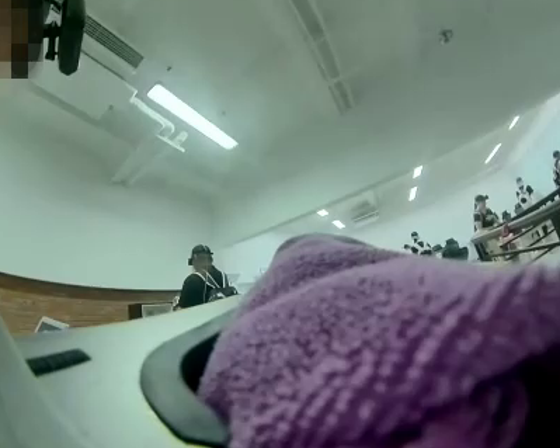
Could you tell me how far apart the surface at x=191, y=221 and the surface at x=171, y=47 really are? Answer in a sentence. The surface at x=171, y=47 lies at a distance from the surface at x=191, y=221 of about 3.01 metres.
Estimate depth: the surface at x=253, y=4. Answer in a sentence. The camera sees the surface at x=253, y=4 at a depth of 1.51 metres.
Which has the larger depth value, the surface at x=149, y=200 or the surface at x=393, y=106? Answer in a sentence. When the surface at x=149, y=200 and the surface at x=393, y=106 are compared by camera distance, the farther is the surface at x=149, y=200.
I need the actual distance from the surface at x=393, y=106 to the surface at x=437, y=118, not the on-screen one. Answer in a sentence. distance from the surface at x=393, y=106 to the surface at x=437, y=118 is roughly 0.72 metres
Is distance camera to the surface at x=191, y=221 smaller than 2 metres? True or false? False.
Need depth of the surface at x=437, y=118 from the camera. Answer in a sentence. The surface at x=437, y=118 has a depth from the camera of 2.52 metres.
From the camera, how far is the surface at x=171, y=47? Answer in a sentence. From the lens, the surface at x=171, y=47 is about 1.74 metres away.
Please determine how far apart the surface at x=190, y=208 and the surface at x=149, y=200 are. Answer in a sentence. Measured point to point, the surface at x=190, y=208 and the surface at x=149, y=200 are 0.86 metres apart.
